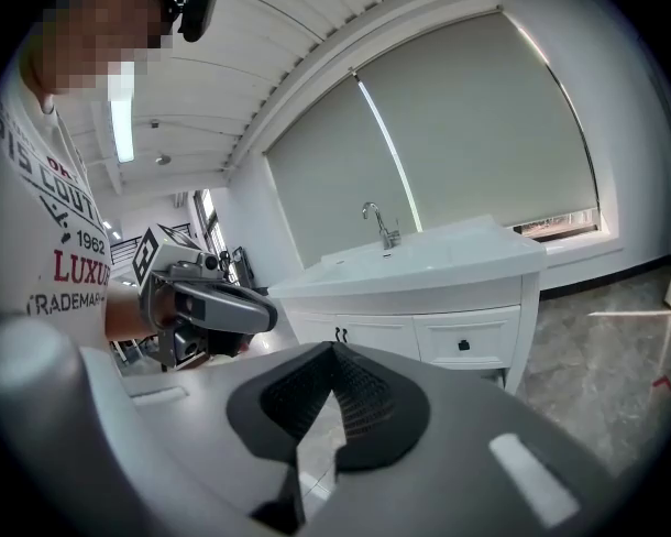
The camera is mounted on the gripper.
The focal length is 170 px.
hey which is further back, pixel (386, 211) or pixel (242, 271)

pixel (242, 271)

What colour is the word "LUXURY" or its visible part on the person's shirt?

Red

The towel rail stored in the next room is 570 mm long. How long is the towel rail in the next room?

The towel rail in the next room is 570 mm long.

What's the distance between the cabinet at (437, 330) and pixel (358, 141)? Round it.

approx. 1.8 m

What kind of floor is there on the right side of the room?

A shiny grey floor

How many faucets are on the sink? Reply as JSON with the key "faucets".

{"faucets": 1}

